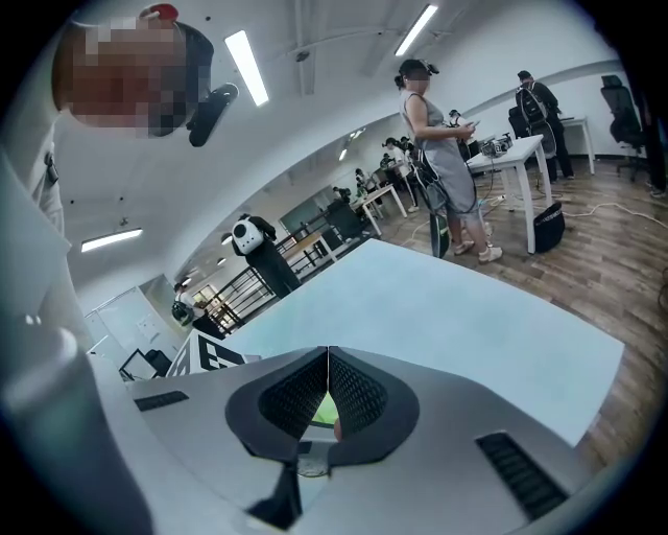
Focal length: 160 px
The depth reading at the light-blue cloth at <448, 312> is 211 mm.
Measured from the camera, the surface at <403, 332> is 237 mm away.
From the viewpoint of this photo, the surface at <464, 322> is 180 mm away.
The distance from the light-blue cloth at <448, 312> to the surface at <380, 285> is 188 mm.
